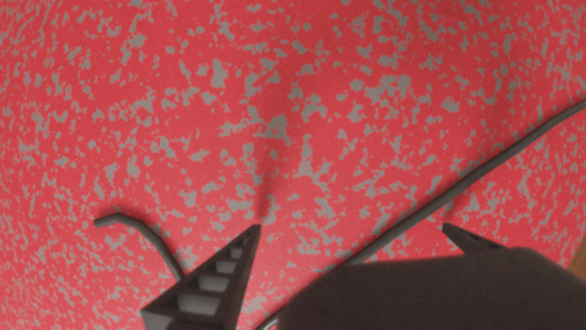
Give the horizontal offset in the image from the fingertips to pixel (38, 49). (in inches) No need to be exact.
7 to the left
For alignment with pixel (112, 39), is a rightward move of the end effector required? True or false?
False.
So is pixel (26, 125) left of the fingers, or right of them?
left
